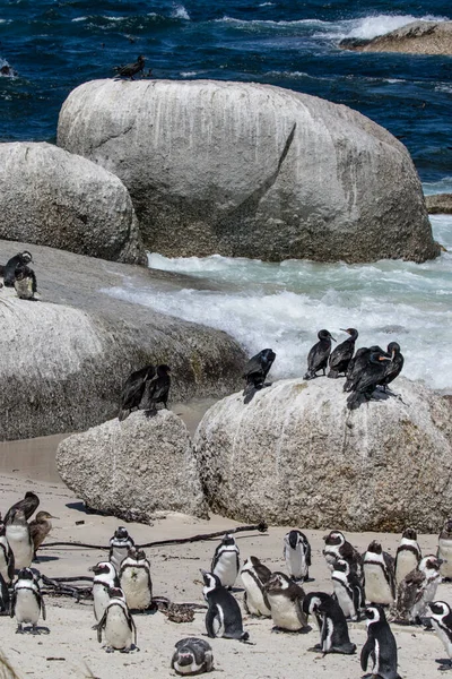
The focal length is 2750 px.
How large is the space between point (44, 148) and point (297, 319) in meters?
4.44

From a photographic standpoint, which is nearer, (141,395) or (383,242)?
(141,395)

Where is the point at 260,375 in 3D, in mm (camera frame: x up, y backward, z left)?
(-292, -22547, -282)

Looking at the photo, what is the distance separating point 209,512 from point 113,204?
14.6m

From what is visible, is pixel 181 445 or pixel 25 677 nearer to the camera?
pixel 25 677

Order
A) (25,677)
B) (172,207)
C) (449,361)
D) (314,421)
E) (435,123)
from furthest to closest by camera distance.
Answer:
(435,123) > (172,207) > (449,361) > (314,421) > (25,677)

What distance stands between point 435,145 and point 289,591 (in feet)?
152

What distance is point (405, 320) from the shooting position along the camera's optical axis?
34437 millimetres

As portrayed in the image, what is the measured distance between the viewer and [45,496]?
22906mm

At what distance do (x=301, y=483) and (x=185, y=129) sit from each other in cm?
1735

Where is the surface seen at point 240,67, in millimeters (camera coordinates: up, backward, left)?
(7744, -78437, -403)

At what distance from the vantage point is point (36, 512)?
21703 mm

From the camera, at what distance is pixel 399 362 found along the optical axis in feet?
72.8

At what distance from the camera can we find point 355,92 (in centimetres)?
7144

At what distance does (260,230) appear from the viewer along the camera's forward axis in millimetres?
39781

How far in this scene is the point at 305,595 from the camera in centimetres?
1609

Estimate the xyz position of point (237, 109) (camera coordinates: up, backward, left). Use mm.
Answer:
(3222, -38562, -166)

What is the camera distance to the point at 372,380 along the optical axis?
21344 millimetres

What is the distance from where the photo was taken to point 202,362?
30375mm

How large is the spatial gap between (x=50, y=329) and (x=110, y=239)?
9.26 m

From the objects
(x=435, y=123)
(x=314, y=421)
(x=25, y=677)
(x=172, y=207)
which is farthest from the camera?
(x=435, y=123)

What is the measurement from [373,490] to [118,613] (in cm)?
655

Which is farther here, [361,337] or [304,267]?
[304,267]
